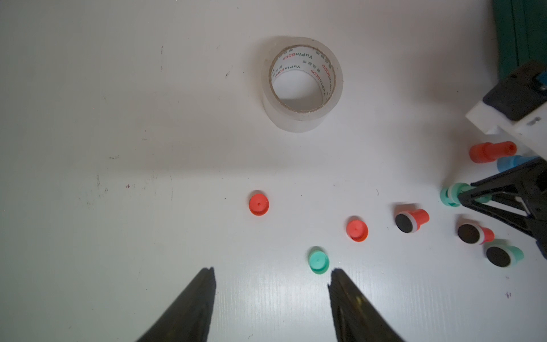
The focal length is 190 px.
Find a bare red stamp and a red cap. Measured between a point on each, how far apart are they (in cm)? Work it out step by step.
Bare red stamp: at (411, 221), depth ≈ 23.6 cm
Red cap: at (259, 204), depth ≈ 25.1 cm
Offset in the image plane ≈ 19.0 cm
Depth offset = 25.1 - 23.6 = 1.5 cm
Distance = √(offset in the image plane² + depth offset²) = √(19.0² + 1.5²) = 19.1 cm
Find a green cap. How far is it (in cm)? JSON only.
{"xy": [318, 260], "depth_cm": 24.8}
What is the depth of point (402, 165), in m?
0.27
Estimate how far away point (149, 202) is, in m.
0.25
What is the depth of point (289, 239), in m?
0.25
